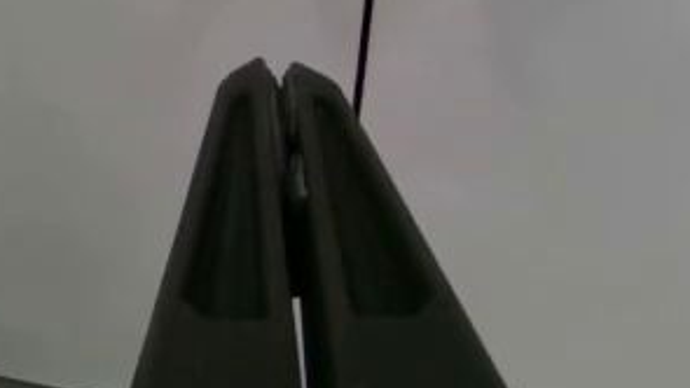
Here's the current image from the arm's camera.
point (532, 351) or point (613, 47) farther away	Point (532, 351)
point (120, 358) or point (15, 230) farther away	Point (120, 358)
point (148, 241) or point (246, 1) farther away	Point (148, 241)
